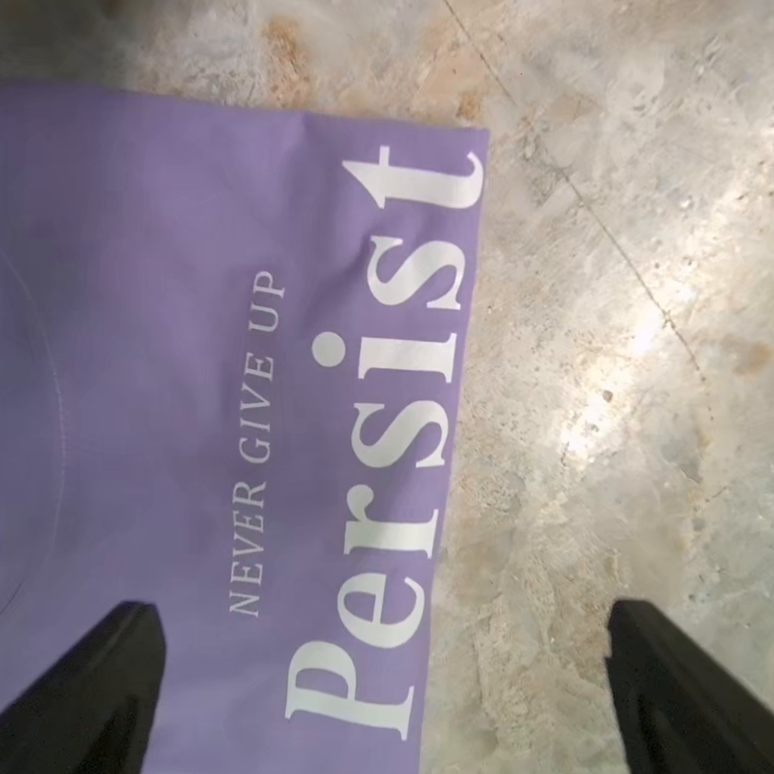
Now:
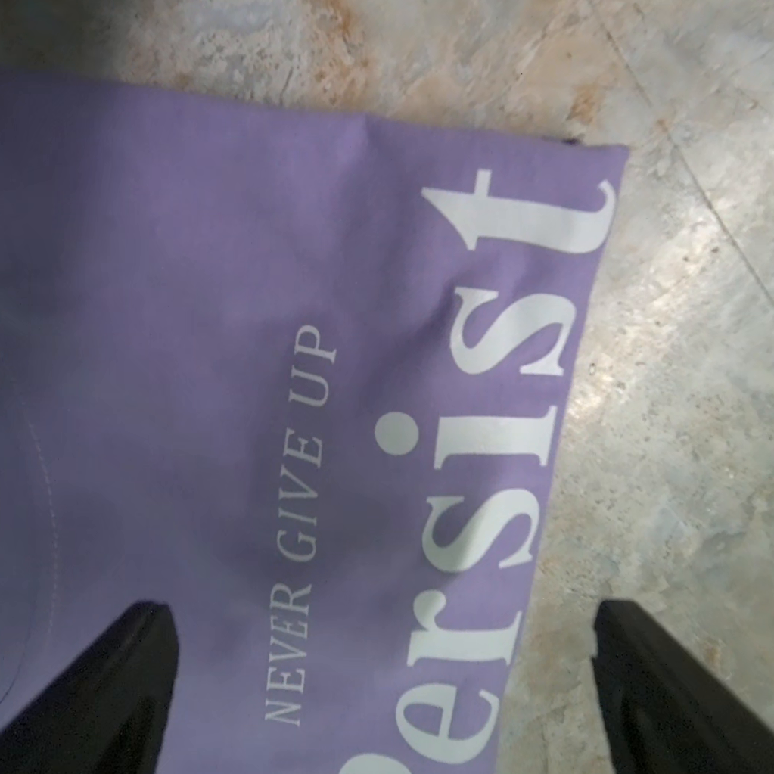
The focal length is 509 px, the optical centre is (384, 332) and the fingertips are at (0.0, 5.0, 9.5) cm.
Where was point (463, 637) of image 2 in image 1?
[389, 528]
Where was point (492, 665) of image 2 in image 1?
[415, 555]
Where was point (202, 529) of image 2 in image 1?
[180, 438]
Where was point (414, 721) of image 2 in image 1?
[352, 608]
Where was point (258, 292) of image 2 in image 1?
[225, 245]
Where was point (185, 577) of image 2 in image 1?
[165, 482]
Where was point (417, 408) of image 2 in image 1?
[343, 329]
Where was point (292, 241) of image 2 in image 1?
[251, 206]
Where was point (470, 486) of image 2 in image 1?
[390, 396]
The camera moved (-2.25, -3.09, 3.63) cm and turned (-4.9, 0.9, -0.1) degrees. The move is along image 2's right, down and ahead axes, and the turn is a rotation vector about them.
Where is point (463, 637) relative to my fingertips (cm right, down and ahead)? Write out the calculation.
In image 1: (389, 528)
Lens distortion: small
Corrected for the turn = (389, 528) rotated by (4.9, -0.9, 0.1) degrees = (381, 479)
Disparity in y = 479 - 637 = -158 px
Pixels from centre = 479 - 332 = 147 px
Depth = (focal length · move down - pixels from centre · move ahead) / disparity = (509 · (-3.09) - 147 · 3.63) / (-158) = (-1572.81 - 533.61) / (-158) = -2106.42 / (-158) = 13.3 cm
Right of the camera ≈ 2.1 cm
Down from the camera ≈ 7.5 cm
Offset = (right, down, depth) - fingertips = (2.1, 7.5, 13.3) - (0.0, 5.0, 9.5) = (2.1, 2.5, 3.8) cm
Between the fingers? no
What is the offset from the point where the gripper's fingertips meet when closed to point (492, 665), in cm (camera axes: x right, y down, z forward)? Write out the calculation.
In image 1: (415, 555)
Lens distortion: small
Corrected for the turn = (415, 555) rotated by (4.9, -0.9, 0.1) degrees = (406, 505)
Disparity in y = 505 - 665 = -160 px
Pixels from centre = 505 - 332 = 173 px
Depth = (focal length · move down - pixels from centre · move ahead) / disparity = (509 · (-3.09) - 173 · 3.63) / (-160) = (-1572.81 - 627.99) / (-160) = -2200.8 / (-160) = 13.8 cm
Right of the camera ≈ 3.0 cm
Down from the camera ≈ 8.5 cm
Offset = (right, down, depth) - fingertips = (3.0, 8.5, 13.8) - (0.0, 5.0, 9.5) = (3.0, 3.5, 4.3) cm
Between the fingers? no
